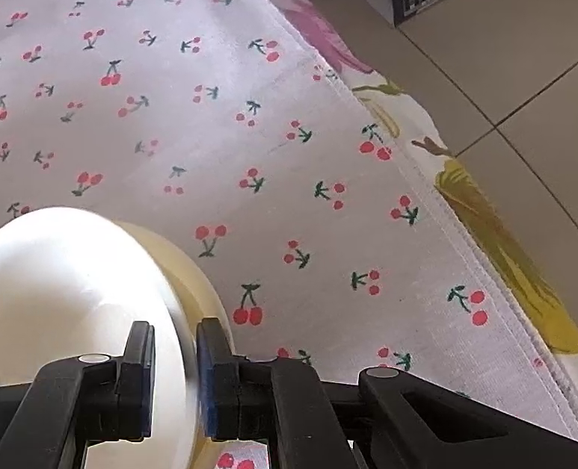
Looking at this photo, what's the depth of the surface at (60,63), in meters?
About 0.295 meters from the camera.
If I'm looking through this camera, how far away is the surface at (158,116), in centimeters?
26.4 centimeters from the camera.
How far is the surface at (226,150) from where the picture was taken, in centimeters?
Roughly 24.7 centimeters from the viewpoint.
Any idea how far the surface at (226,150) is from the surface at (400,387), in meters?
Roughly 0.177 meters in a straight line.
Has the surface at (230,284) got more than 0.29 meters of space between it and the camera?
no
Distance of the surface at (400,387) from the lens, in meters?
Depth: 0.088 meters.
